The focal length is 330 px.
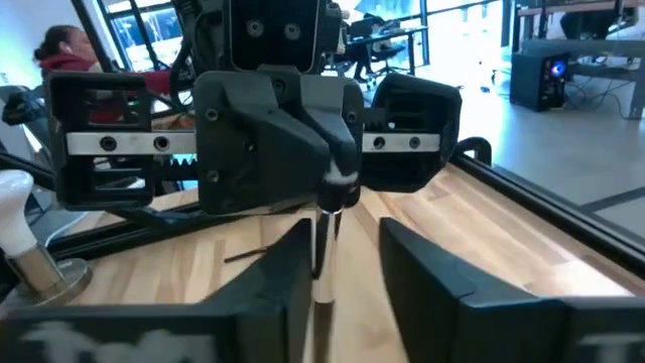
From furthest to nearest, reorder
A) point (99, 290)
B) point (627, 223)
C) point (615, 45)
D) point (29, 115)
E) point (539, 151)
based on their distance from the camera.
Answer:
point (615, 45), point (539, 151), point (627, 223), point (29, 115), point (99, 290)

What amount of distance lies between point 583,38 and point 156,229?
3675 millimetres

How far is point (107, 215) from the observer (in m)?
0.613

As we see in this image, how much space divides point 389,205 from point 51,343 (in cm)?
48.5

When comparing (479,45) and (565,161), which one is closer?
(565,161)

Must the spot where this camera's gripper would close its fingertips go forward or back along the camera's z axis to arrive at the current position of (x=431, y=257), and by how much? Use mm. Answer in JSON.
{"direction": "back", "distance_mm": 33}

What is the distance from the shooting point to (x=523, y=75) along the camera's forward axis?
9.561ft

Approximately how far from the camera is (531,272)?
0.335 metres

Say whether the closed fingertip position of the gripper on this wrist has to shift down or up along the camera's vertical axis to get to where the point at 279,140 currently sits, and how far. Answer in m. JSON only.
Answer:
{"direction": "up", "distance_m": 0.030}

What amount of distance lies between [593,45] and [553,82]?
34.6 cm

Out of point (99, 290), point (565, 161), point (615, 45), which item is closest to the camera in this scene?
point (99, 290)

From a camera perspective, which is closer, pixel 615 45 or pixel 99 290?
pixel 99 290

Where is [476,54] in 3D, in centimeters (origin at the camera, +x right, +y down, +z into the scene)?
(207.3, -164.7, 433.6)

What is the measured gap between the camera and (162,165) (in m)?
0.146

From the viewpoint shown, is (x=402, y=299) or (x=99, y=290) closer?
(x=402, y=299)

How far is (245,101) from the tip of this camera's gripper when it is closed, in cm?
6.1

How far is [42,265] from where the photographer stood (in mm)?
433

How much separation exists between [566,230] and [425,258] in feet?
1.307

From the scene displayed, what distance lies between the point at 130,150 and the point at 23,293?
1.566ft

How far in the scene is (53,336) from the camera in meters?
0.033

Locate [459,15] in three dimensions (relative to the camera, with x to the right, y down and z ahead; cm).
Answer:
(179.0, -210.4, 420.0)

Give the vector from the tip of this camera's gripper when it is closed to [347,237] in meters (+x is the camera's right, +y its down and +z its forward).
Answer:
(0.026, 0.061, 0.339)

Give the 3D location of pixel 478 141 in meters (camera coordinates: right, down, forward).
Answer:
(0.273, -0.064, 0.565)

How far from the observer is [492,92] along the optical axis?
3.593 m

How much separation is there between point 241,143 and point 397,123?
0.278ft

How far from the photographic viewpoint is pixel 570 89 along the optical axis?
294.9 cm

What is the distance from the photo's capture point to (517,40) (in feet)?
11.160
